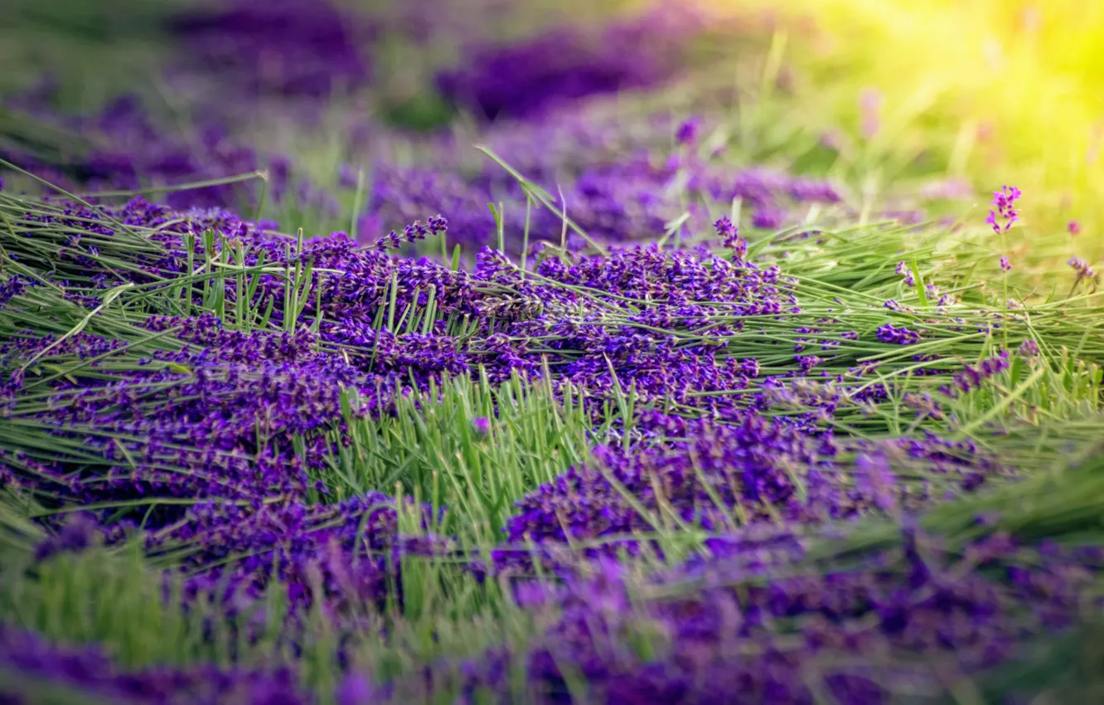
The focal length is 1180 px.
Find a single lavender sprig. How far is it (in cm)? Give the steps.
Position in the image: (413, 233)
Opposite edges: (375, 245), (447, 221)
Apparent size = sqrt((447 - 375)^2 + (245 - 221)^2) = 76 px
True size: about 4.7 cm
Depth = focal length * true size / apparent size = 1180 * 4.7 / 76 = 73.0 cm
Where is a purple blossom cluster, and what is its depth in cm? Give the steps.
Position in the image: (978, 373)
Opposite edges: (944, 392), (1008, 356)
Apparent size = sqrt((1008 - 944)^2 + (392 - 356)^2) = 73 px
True size: about 4.3 cm
Depth = focal length * true size / apparent size = 1180 * 4.3 / 73 = 69.5 cm
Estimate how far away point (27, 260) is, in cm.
76.9
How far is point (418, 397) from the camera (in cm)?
73.1
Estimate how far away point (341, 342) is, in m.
0.749
